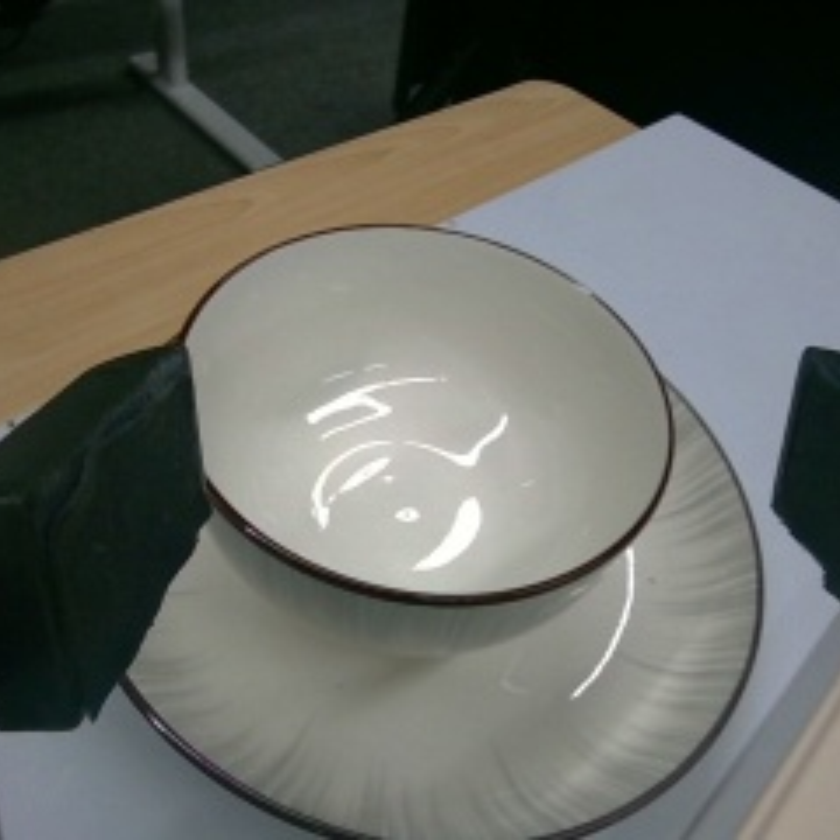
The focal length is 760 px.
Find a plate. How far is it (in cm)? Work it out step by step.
Pixel: (519, 740)
Opposite edges: (183, 754), (756, 569)
Apparent size = √((756 - 183)² + (754 - 569)²) = 602 px
True size ≈ 14.9 cm
Depth = focal length × true size / apparent size = 760 × 14.9 / 602 = 18.8 cm
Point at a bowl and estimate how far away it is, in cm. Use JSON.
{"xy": [432, 397], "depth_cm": 21.5}
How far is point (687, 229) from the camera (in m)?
0.371
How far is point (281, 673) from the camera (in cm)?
19.1
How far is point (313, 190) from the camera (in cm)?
37.7
